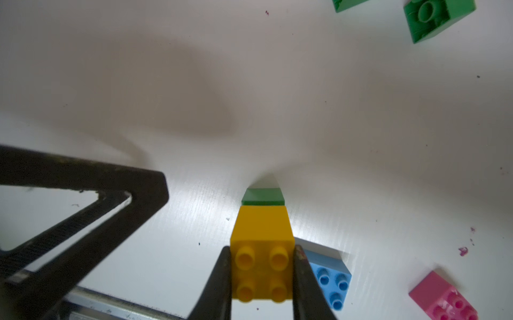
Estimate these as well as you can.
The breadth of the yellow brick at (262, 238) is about 2.9 cm.
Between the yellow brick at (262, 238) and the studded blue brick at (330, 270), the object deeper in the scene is the studded blue brick.
